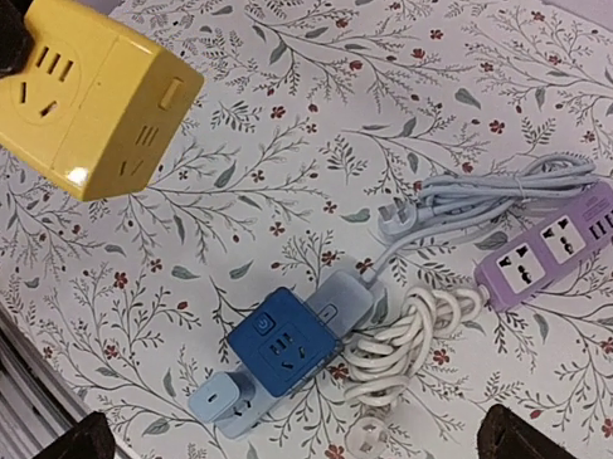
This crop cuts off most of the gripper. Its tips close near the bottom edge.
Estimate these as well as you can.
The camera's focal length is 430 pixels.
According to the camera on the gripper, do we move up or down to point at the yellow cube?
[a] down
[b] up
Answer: [b] up
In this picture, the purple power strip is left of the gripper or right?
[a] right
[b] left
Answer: [a] right
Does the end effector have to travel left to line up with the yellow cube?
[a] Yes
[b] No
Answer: [a] Yes
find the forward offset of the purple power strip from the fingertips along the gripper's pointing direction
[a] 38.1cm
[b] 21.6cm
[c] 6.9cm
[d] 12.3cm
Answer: [b] 21.6cm
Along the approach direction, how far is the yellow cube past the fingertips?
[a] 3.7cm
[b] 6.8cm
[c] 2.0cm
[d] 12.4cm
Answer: [b] 6.8cm
